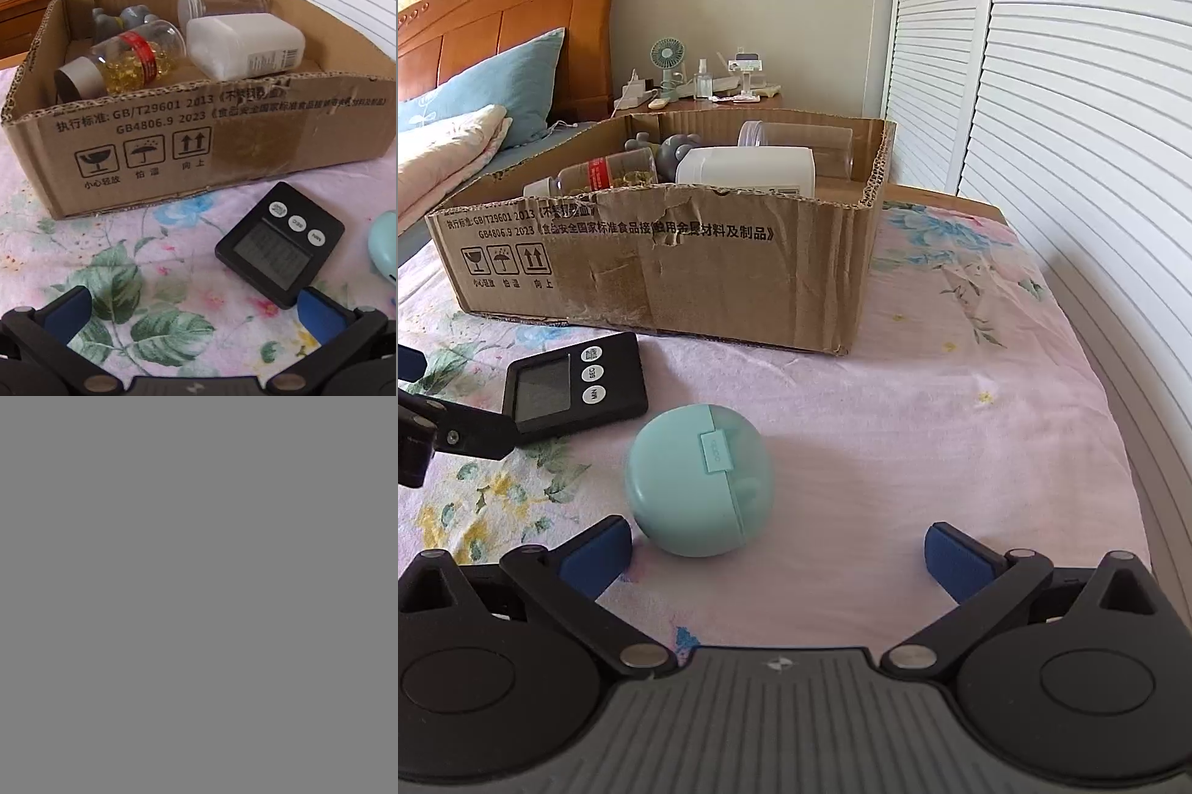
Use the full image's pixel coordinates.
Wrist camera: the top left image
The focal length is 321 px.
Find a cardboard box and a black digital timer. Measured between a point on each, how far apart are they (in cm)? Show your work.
Cardboard box: pixel (198, 140), depth ≈ 15.9 cm
Black digital timer: pixel (280, 243), depth ≈ 17.0 cm
Difference across the image ≈ 7.0 cm
Depth difference = 17.0 − 15.9 = 1.1 cm
Distance = √(difference across the image² + depth difference²) = √(7.0² + 1.1²) = 7.1 cm
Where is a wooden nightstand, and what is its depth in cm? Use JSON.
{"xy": [5, 16], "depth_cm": 71.0}
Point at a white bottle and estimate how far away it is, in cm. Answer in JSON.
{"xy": [246, 44], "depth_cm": 21.3}
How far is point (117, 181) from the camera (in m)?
0.166
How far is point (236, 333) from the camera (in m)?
0.148
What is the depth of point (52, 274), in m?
0.159
